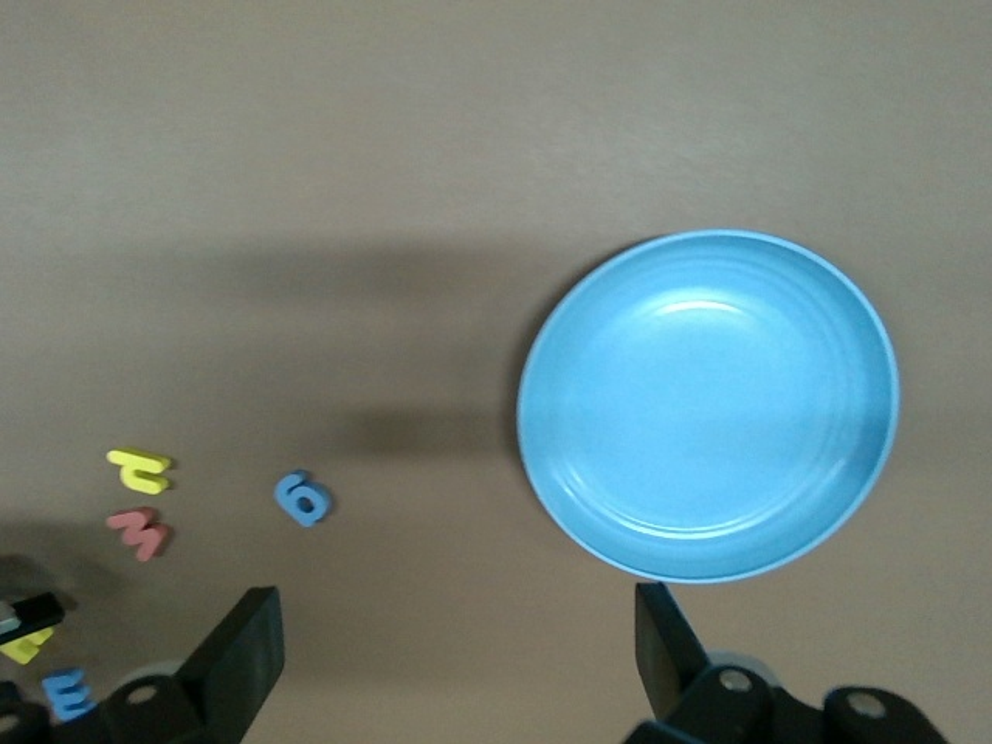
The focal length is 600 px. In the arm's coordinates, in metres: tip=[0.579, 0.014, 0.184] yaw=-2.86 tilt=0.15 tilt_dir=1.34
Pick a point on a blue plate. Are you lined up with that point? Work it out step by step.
Blue plate: pixel (707, 406)
Where the gripper would land: (500, 398)
Error right in the image ≈ 0.116 m
Error up in the image ≈ -0.002 m
Image right, in the arm's axes = (cos(yaw), sin(yaw)) = (cos(-2.86), sin(-2.86)) = (-0.961, -0.278)
Image up, in the arm's axes = (-sin(yaw), cos(yaw)) = (0.278, -0.961)
Move = error right * image right + error up * image up = 0.116 * (-0.961, -0.278) + (-0.002) * (0.278, -0.961) = (-0.112, -0.030) m
Target = tip + move = (0.579, 0.014) + (-0.112, -0.030) = (0.467, -0.016) m
Distance to move = sqrt((-0.112)^2 + (-0.030)^2) = 0.116 m
Lined up (within 0.02 m)? 0.116 >= 0.02, so no
